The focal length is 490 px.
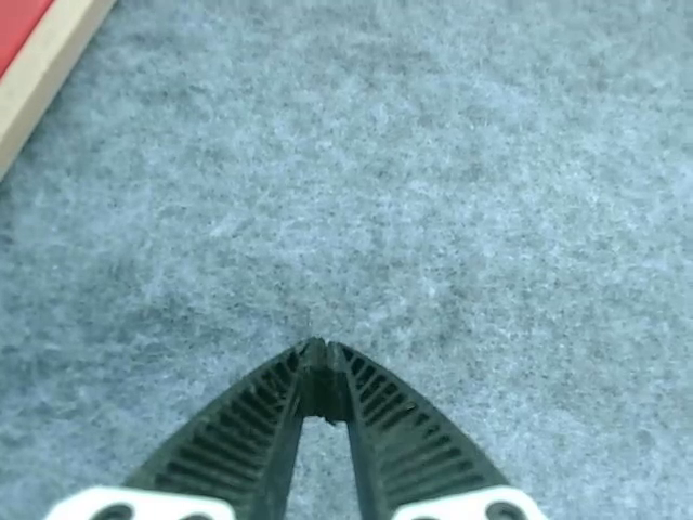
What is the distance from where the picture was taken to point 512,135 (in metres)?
0.174

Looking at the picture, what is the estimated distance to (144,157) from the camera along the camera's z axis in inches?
5.74

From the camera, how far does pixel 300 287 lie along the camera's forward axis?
146 millimetres

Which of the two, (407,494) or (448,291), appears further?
(448,291)

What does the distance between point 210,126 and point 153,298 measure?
0.183 ft

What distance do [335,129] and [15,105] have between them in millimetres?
90

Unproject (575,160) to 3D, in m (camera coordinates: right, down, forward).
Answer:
(0.078, -0.036, 0.177)

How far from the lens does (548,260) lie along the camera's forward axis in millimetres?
165

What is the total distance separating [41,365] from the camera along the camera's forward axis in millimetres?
128

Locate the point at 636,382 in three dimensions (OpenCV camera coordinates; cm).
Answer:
(9.1, 4.0, 16.1)

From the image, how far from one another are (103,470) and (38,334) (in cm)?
4.0

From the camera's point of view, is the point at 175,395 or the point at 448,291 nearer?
the point at 175,395

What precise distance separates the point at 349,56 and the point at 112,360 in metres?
0.121

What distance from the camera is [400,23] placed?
176 millimetres

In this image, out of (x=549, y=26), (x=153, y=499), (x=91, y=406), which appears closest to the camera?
(x=153, y=499)

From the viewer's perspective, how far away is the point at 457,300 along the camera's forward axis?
0.510 ft

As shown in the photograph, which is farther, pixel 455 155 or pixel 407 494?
pixel 455 155

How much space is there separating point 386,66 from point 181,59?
0.221ft

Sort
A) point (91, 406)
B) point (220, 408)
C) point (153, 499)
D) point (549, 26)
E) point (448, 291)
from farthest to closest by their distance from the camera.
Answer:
point (549, 26) → point (448, 291) → point (91, 406) → point (220, 408) → point (153, 499)

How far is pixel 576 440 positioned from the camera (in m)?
0.153

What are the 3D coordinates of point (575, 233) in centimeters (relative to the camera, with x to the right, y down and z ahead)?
(7.5, -0.9, 17.0)

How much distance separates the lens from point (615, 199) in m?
0.177

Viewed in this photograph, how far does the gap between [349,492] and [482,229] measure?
9.1cm
